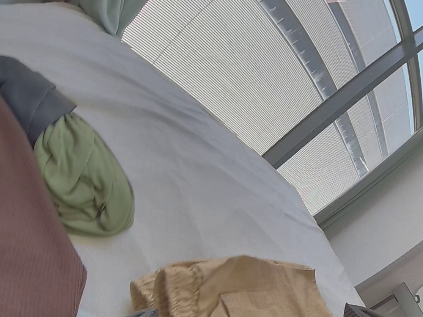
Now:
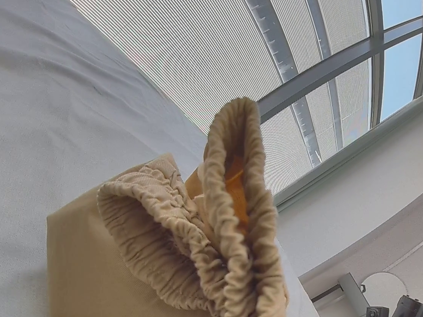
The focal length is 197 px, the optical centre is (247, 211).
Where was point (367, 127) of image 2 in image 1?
[411, 131]
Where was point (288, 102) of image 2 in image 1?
[331, 119]
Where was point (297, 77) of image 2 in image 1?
[337, 93]
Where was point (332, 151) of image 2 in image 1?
[378, 158]
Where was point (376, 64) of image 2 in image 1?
[412, 67]
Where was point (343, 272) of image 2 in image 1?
[397, 282]
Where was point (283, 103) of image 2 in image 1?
[326, 120]
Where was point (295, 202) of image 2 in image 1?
[346, 213]
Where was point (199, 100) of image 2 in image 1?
[251, 124]
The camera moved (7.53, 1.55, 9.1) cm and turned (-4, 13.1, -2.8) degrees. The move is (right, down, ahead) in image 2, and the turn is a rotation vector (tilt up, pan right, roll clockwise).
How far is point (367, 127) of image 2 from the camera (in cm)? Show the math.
Same point in image 1: (411, 131)
Lens distortion: too large to triangulate
Depth ~ 200.2 cm
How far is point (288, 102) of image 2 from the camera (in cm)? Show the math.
Same point in image 1: (331, 119)
Lens distortion: too large to triangulate
Depth ~ 129.9 cm
